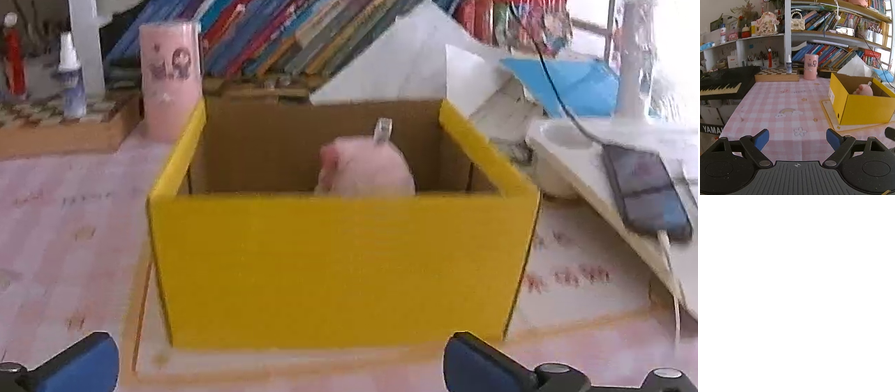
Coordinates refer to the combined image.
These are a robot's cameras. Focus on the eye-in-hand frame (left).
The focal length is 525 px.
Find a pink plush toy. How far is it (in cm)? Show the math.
Location: (367, 172)
Opposite edges: (318, 158), (404, 158)
Apparent size = 404 − 318 = 86 px
Actual size ≈ 6.9 cm
Depth = focal length × actual size / apparent size = 525 × 6.9 / 86 = 42.1 cm
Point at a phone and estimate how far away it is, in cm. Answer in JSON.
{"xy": [646, 189], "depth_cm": 41.1}
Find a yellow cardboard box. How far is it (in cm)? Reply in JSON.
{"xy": [339, 267], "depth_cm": 30.7}
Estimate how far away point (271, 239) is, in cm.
29.8
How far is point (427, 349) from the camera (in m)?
0.337
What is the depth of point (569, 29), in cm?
83.9
